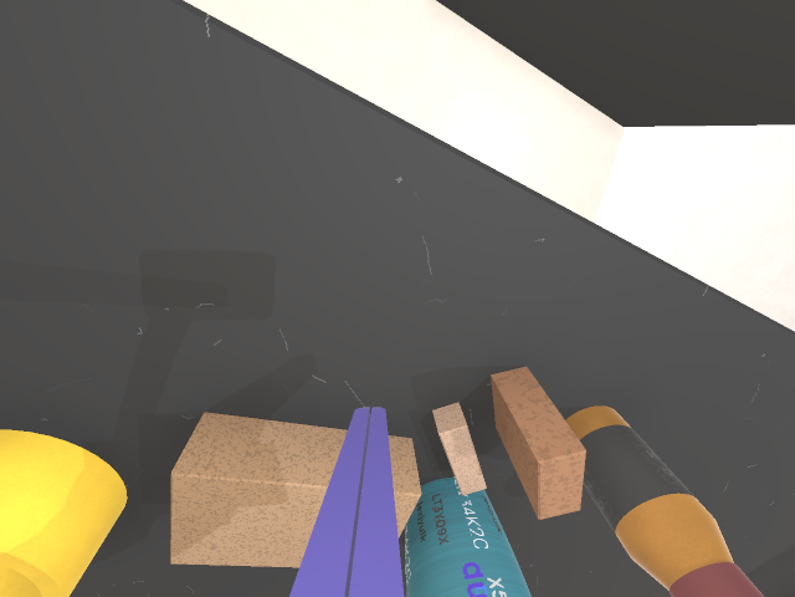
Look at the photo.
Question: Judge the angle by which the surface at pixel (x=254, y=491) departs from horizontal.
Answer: ~0°

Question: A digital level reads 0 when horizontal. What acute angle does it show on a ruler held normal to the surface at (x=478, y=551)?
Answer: ~4°

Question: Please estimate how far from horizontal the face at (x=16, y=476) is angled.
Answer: ~90°

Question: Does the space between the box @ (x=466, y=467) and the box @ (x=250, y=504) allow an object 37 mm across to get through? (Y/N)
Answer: N

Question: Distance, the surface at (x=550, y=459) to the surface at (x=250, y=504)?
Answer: ~139 mm

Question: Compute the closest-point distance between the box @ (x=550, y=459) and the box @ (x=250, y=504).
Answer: ~52 mm

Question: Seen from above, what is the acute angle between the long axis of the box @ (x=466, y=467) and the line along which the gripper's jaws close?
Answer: ~74°

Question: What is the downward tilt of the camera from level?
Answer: ~62°

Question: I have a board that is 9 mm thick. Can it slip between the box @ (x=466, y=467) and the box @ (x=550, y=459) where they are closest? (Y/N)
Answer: Y

